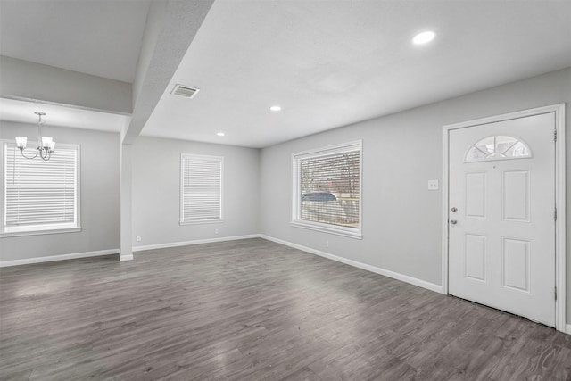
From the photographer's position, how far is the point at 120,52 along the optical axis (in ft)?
8.48

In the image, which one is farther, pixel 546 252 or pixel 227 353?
pixel 546 252

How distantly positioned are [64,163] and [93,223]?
51.4 inches

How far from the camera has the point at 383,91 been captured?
3168 mm

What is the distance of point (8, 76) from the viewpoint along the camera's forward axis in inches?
103

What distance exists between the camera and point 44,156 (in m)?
4.95

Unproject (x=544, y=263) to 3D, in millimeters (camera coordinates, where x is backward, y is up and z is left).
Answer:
(-2674, -754, -2672)

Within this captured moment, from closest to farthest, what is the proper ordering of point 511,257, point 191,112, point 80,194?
point 511,257
point 191,112
point 80,194

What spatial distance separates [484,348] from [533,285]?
1.06 metres

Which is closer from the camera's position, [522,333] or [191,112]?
[522,333]

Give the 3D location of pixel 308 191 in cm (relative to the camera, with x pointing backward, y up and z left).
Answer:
(-611, -2, -54)

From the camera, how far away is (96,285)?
148 inches

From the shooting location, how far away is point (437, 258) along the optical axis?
3529 mm

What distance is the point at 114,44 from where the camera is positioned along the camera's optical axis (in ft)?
8.01

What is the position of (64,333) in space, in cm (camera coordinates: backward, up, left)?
(-249, -137, 212)

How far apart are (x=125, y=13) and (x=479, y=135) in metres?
3.84

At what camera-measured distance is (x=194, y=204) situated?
6629 millimetres

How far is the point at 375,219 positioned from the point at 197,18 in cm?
387

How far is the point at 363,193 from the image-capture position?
15.1 feet

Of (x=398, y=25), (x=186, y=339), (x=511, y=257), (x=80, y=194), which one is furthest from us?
(x=80, y=194)

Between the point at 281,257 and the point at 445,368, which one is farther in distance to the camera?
the point at 281,257

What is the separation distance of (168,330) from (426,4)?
342cm

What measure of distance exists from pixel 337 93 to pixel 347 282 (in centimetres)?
269
